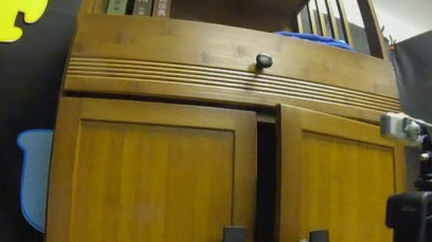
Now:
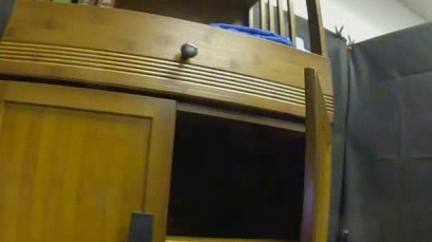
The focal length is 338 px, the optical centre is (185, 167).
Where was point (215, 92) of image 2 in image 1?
[291, 101]
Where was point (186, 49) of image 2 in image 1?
[261, 58]
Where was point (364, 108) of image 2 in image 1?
[414, 108]
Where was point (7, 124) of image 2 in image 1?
[86, 142]
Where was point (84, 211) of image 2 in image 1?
[173, 228]
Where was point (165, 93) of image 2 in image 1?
[244, 104]
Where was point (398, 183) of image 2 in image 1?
out of view
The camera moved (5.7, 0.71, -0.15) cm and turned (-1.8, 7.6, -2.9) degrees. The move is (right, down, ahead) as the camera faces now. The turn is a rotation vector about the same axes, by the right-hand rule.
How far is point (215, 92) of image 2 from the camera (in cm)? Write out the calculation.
In image 1: (291, 101)
Lens distortion: too large to triangulate
Estimated depth ≈ 50.3 cm
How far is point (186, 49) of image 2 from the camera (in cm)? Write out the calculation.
In image 1: (261, 58)
Lens distortion: too large to triangulate
Estimated depth ≈ 47.9 cm
